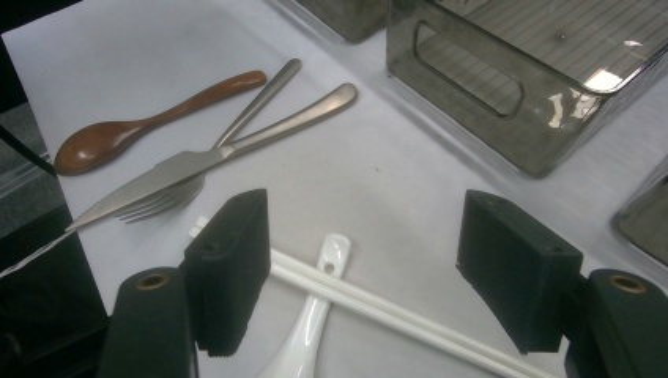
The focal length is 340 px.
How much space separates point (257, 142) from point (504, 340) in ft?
0.66

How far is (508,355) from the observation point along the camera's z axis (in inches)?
6.87

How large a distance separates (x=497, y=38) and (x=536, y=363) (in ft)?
0.55

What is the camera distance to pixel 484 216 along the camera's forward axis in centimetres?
8.8

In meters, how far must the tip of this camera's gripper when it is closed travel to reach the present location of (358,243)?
0.10

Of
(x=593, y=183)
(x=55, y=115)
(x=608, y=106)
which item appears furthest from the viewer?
(x=55, y=115)

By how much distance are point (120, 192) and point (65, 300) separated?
0.10m

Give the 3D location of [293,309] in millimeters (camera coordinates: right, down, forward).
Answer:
(-23, 69, 197)

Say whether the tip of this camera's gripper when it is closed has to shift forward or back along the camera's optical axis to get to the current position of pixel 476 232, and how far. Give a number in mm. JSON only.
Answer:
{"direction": "back", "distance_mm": 21}

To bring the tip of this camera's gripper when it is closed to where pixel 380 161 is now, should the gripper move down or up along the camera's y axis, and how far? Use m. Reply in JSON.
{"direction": "up", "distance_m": 0.026}

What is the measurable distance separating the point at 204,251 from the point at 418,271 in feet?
0.51

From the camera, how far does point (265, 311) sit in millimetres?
198

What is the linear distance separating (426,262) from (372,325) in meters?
0.05

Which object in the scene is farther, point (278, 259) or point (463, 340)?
point (278, 259)

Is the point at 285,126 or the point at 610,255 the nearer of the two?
the point at 610,255

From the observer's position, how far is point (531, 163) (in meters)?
0.21

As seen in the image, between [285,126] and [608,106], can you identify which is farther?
[285,126]

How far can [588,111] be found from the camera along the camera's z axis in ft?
0.54

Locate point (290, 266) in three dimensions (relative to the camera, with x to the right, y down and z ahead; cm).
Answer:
(-2.6, 4.7, 20.6)

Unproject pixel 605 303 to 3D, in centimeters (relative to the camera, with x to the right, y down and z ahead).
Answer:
(4.7, 2.0, 5.9)

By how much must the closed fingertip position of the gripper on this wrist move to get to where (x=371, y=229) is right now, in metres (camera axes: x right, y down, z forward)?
(0.015, 0.019, 0.104)

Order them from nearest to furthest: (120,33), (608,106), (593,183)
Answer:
(608,106), (593,183), (120,33)

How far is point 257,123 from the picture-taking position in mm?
271

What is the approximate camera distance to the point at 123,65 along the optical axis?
0.33 m

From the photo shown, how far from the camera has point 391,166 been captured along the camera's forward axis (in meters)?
0.24

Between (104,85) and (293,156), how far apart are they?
0.21 meters

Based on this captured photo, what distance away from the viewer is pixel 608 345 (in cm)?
5.3
